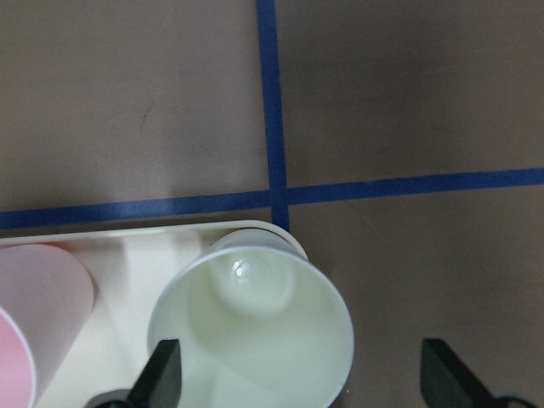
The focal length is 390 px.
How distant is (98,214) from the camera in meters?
0.221

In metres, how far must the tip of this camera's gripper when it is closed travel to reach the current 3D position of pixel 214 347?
0.065

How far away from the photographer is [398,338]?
24.3cm

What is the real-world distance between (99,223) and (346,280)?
0.480 feet

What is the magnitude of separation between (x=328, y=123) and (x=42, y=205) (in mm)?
165

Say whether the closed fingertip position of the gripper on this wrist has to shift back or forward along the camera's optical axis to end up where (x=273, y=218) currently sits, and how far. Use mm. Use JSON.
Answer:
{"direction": "forward", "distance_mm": 68}

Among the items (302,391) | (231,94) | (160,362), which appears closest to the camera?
(160,362)

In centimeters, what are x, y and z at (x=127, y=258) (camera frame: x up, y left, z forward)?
(-3.0, 8.3, 22.3)

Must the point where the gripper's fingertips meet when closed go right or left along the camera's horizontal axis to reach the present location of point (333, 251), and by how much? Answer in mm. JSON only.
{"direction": "right", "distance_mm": 23}

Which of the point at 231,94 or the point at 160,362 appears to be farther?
the point at 231,94

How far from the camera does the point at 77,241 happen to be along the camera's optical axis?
219mm

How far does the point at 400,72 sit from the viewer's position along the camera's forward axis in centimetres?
22.0

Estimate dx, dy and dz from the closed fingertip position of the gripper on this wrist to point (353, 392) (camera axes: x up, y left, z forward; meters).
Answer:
(-0.059, -0.037, 0.087)

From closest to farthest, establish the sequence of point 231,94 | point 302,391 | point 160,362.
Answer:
point 160,362, point 302,391, point 231,94

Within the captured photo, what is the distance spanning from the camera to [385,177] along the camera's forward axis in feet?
0.747

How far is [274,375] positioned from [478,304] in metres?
0.138

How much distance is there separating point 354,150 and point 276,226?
0.062 meters

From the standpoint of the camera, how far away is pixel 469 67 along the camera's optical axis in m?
0.221

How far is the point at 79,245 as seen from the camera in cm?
21.9

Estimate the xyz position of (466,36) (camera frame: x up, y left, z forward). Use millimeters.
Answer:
(94, -107, 219)

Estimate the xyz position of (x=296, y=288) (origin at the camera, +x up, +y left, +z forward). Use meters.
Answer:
(-0.048, -0.013, 0.230)

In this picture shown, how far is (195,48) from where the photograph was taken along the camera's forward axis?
0.694 ft

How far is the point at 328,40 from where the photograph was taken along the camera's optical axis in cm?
21.5

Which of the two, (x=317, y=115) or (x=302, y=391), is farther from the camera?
(x=317, y=115)

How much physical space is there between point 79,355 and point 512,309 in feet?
0.865

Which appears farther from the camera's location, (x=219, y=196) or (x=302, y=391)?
(x=219, y=196)

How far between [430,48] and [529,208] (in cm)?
11.2
